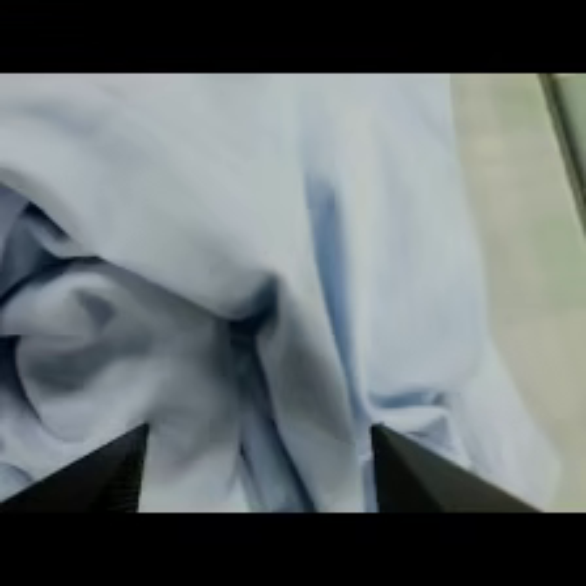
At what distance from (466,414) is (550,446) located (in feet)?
0.132

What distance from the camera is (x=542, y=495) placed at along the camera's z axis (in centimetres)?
25.4

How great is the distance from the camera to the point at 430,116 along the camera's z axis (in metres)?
0.252

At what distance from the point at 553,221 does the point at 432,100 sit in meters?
0.072

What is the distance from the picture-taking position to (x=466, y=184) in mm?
255

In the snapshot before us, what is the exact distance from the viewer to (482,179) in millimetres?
256

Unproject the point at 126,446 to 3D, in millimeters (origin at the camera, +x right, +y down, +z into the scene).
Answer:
(-37, 35, 172)

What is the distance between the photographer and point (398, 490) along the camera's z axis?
17.0 centimetres

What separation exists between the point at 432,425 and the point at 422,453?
0.080m

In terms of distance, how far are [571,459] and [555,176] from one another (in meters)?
0.121

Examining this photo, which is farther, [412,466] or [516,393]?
[516,393]

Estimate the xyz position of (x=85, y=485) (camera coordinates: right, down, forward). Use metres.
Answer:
(-0.041, 0.038, 0.144)

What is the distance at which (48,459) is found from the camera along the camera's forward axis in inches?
8.74

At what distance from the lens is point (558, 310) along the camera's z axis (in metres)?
0.255

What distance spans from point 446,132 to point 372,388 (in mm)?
112

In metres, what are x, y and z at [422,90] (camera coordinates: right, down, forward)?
(0.070, -0.099, 0.252)

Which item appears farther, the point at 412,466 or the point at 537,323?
the point at 537,323

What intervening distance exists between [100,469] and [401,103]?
191 millimetres

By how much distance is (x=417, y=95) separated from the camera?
0.252 metres

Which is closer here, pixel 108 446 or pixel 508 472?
pixel 108 446

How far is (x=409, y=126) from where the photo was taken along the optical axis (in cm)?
25.1
